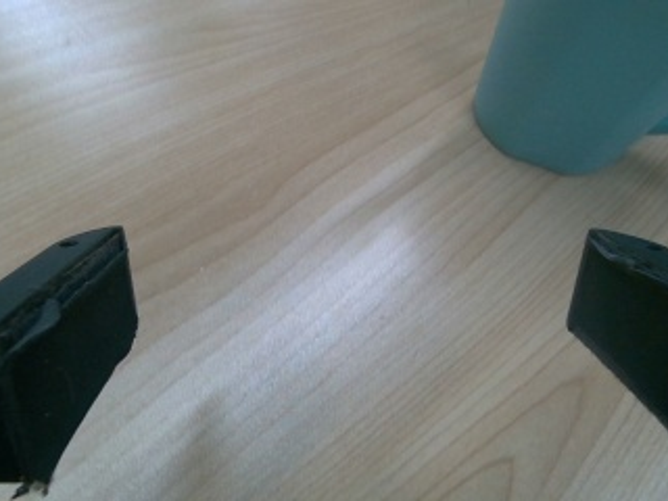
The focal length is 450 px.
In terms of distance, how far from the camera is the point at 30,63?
20.3 centimetres

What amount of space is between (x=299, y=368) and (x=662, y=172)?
0.638 feet

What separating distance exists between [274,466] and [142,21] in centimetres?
22.0

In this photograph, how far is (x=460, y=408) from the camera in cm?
14.7

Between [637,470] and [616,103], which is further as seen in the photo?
[616,103]

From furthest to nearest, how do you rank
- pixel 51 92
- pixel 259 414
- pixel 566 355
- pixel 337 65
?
1. pixel 337 65
2. pixel 51 92
3. pixel 566 355
4. pixel 259 414

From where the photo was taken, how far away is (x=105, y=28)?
222mm

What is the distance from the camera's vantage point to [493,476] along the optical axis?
0.137 meters

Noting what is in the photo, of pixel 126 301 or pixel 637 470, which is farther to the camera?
pixel 637 470

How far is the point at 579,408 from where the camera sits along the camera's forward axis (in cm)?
15.1

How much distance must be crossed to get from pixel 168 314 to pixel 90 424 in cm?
4.0

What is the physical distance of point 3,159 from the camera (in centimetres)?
17.5

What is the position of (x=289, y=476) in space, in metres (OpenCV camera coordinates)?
(-0.013, 0.066, 0.131)

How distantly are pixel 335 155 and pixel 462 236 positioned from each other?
6.4 centimetres

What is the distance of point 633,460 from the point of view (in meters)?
0.145

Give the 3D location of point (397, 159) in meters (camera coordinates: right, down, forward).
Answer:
(0.028, -0.040, 0.201)

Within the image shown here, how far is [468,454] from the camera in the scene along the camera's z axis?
14.0 cm

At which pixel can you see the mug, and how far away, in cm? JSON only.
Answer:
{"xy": [602, 80], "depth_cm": 16.2}
